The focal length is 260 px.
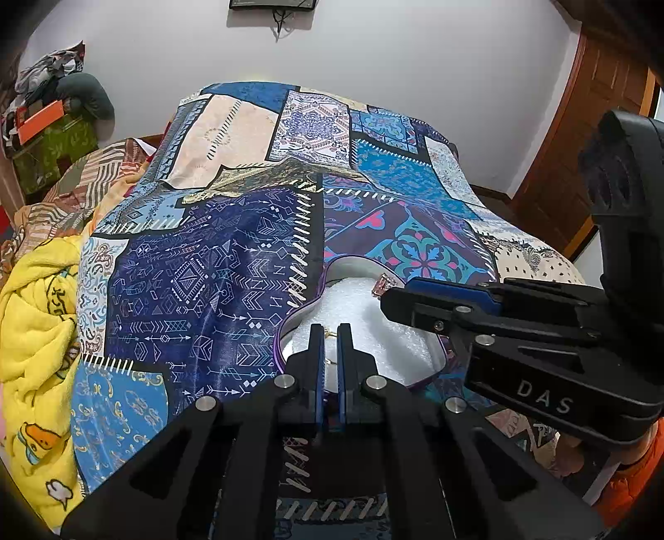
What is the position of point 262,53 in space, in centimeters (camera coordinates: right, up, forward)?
(-33.9, 104.0, 87.7)

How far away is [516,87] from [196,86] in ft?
6.542

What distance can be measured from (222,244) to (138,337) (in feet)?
0.340

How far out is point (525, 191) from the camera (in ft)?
5.258

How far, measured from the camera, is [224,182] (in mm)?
336

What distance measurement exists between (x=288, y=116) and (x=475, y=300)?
571 millimetres

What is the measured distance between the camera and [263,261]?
18.7 centimetres

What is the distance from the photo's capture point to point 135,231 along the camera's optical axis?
21.5 centimetres

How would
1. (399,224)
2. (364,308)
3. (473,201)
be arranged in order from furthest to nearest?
(473,201) → (399,224) → (364,308)

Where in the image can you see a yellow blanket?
(37, 324)

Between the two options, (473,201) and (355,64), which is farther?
(355,64)

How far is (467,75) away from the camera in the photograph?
1.041 m

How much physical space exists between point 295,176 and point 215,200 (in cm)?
9.4

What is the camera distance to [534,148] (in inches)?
55.56

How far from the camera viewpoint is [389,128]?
0.592 m

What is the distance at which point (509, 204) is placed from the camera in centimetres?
179.7

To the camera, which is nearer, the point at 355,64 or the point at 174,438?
the point at 174,438

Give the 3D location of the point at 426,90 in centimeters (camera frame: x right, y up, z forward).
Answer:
(54.3, 101.8, 113.7)
